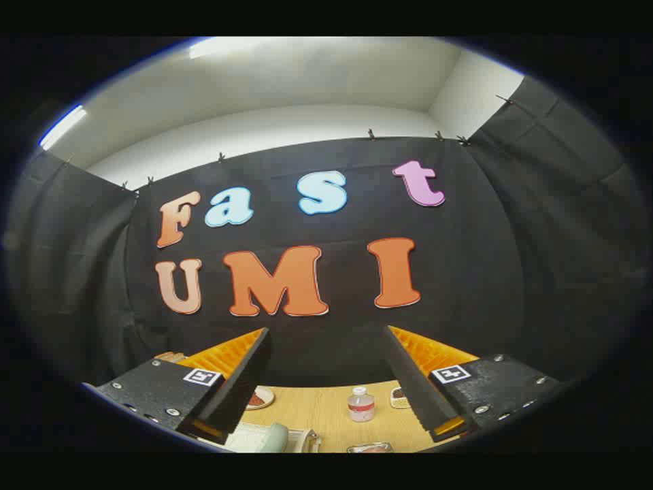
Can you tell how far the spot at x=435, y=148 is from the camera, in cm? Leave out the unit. 84.7
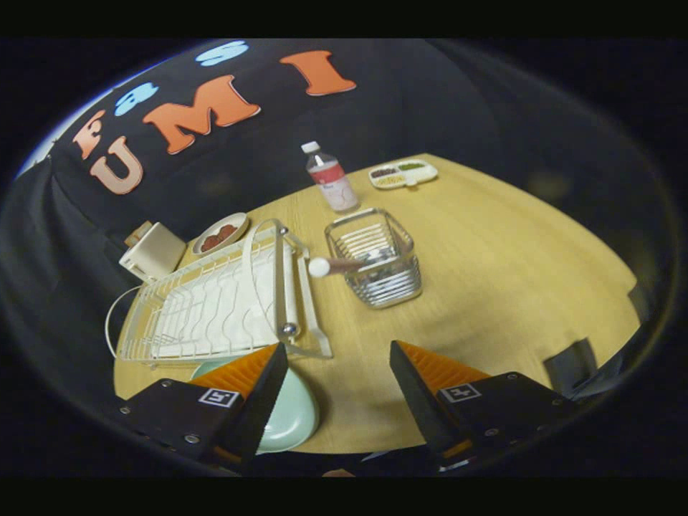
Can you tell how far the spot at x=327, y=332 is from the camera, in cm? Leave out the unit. 25.4
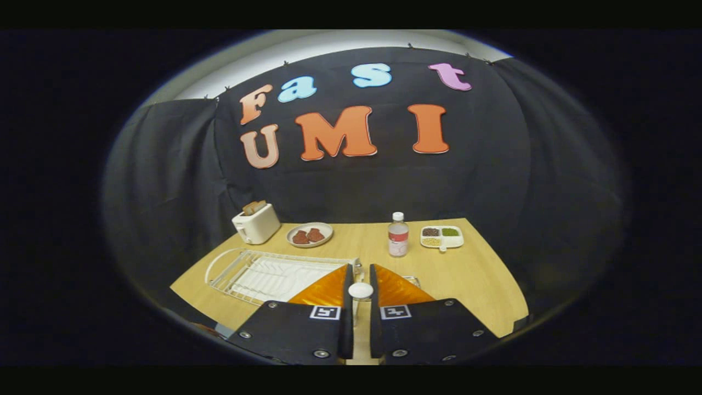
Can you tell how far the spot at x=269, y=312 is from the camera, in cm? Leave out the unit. 6.9
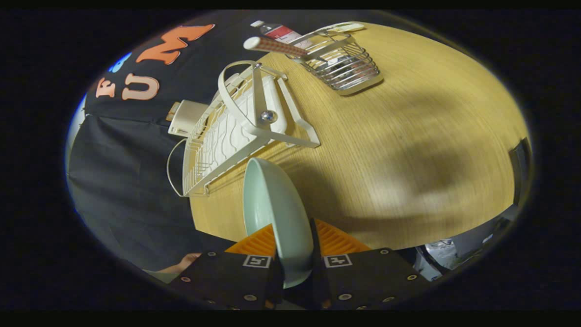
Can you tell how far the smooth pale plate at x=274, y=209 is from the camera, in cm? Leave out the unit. 9.5
